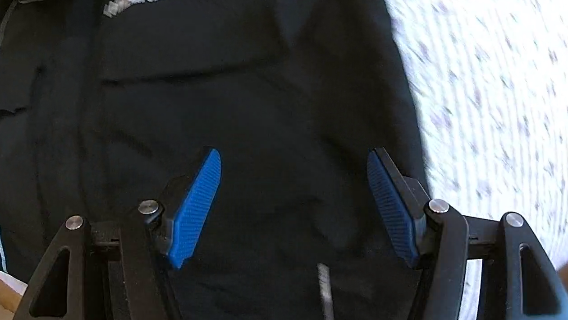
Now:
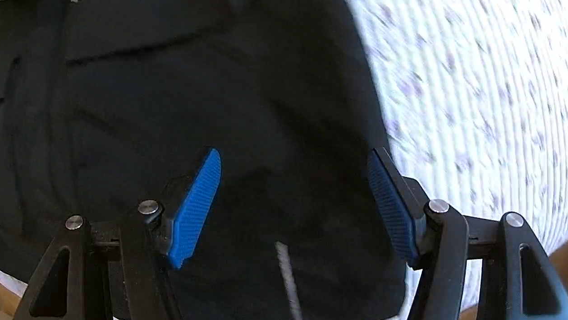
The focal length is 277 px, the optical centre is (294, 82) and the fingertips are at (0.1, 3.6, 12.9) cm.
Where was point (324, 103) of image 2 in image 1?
[371, 137]
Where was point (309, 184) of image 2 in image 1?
[352, 211]
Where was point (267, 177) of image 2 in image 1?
[314, 204]
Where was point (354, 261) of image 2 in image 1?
[388, 279]
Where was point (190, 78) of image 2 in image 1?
[238, 108]
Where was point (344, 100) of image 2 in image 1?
[388, 133]
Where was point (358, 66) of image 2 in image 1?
[399, 99]
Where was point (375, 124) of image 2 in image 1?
[411, 155]
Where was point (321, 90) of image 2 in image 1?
[369, 125]
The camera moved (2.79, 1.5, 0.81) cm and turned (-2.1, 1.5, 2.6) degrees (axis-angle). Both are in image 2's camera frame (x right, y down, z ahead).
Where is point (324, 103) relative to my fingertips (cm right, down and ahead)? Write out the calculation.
Match in image 1: (371, 137)
Lens distortion: too large to triangulate
Estimated depth: about 16.1 cm
Right of the camera = (x - centre x) * depth / focal length = (324 - 294) * 16.1 / 277 = 1.7 cm
Down from the camera = (y - centre y) * depth / focal length = (103 - 82) * 16.1 / 277 = 1.2 cm
Offset = (right, down, depth) - fingertips = (1.7, 1.2, 16.1) - (0.1, 3.6, 12.9) = (1.6, -2.4, 3.2) cm
Between the fingers? no
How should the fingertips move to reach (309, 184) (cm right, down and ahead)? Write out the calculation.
Match in image 1: (352, 211)
Lens distortion: too large to triangulate
Estimated depth: about 15.6 cm
Right of the camera: about 0.9 cm
Down from the camera: about 6.0 cm
Offset = (right, down, depth) - fingertips = (0.9, 6.0, 15.6) - (0.1, 3.6, 12.9) = (0.8, 2.4, 2.7) cm
Between the fingers? no
